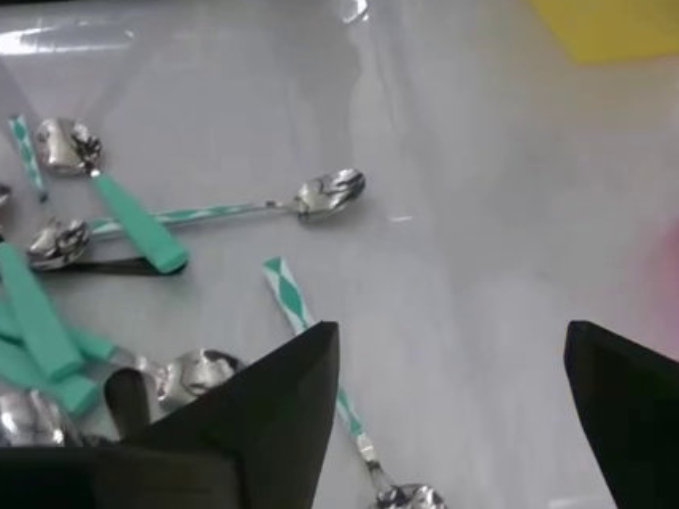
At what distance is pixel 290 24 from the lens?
1.609 feet

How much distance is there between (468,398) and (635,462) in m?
0.188

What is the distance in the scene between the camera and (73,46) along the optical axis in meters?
0.496

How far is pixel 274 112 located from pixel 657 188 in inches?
11.36

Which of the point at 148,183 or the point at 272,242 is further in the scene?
the point at 148,183

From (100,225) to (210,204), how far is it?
6.8 centimetres

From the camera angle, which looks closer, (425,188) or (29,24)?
(425,188)

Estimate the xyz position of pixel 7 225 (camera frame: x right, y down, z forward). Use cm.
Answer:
(-21.5, -1.9, 36.1)

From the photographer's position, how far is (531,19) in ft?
1.515

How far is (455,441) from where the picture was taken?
0.806ft

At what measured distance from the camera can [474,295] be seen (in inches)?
11.57

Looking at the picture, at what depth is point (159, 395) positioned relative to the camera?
27.6cm

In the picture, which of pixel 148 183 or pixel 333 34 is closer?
pixel 148 183

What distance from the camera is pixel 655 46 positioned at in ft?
1.305

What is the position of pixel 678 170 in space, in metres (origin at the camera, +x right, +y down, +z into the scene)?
(0.238, -0.059, 0.333)

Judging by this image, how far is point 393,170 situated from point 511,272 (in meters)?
0.113

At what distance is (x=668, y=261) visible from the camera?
0.291 m

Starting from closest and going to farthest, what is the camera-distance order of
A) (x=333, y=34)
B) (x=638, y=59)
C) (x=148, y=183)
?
(x=148, y=183), (x=638, y=59), (x=333, y=34)

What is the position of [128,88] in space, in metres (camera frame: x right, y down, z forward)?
(-0.174, -0.139, 0.450)

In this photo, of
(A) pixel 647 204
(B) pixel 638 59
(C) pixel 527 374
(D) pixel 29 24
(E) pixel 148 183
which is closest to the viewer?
(C) pixel 527 374

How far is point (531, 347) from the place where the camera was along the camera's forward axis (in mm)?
270

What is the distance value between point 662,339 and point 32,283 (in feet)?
1.154

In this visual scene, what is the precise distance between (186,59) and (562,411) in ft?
1.361
